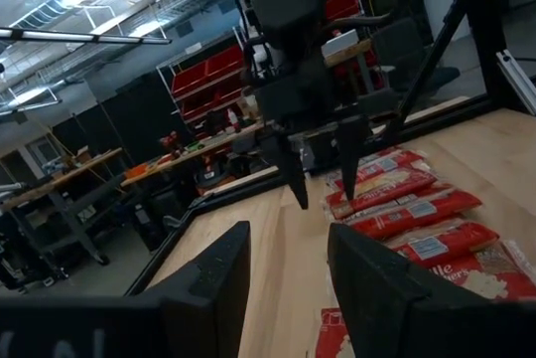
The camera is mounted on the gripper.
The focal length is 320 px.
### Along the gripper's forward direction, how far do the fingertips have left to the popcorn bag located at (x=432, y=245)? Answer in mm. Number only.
194

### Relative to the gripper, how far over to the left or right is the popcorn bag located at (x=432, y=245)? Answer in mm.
right: 162

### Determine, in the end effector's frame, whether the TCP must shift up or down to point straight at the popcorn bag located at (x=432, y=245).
down

